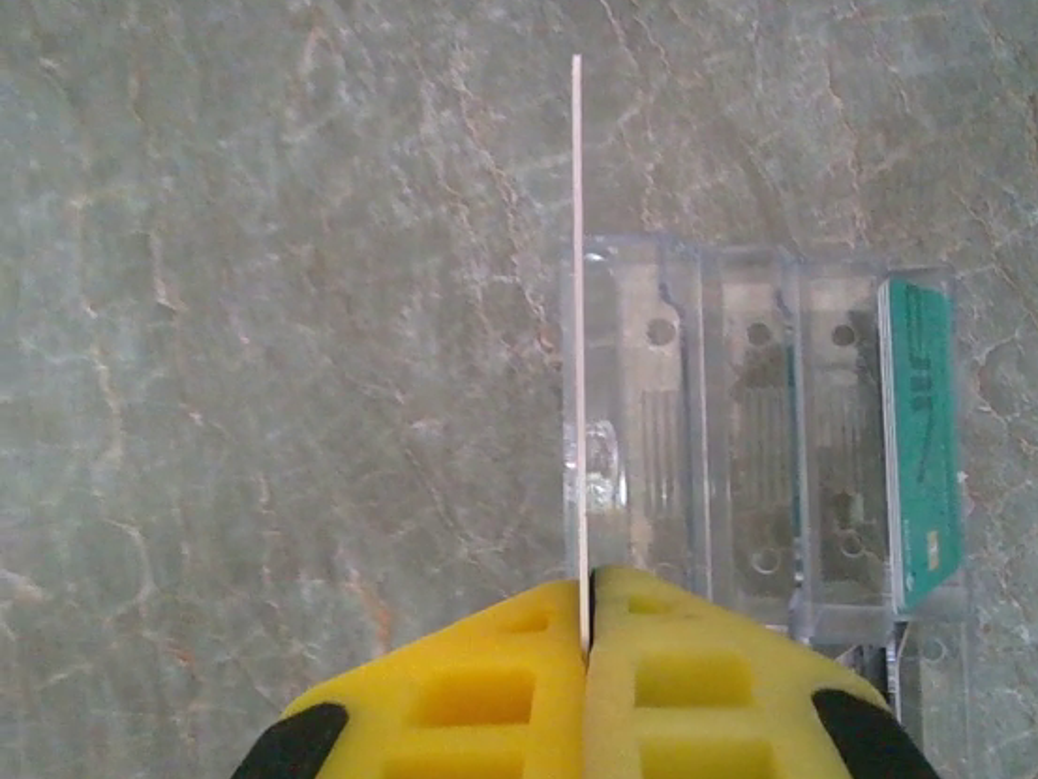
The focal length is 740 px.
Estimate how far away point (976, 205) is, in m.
0.23
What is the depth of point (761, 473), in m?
0.24
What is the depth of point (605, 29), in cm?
26.7
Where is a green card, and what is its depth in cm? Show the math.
Position in the image: (915, 316)
Opposite edges: (914, 283), (928, 594)
Span in the image = √((928 - 914)² + (594 - 283)²) = 311 px
Real span ≈ 8.6 cm
Distance from the camera = focal length · real span / span in the image = 740 · 8.6 / 311 = 20.5 cm
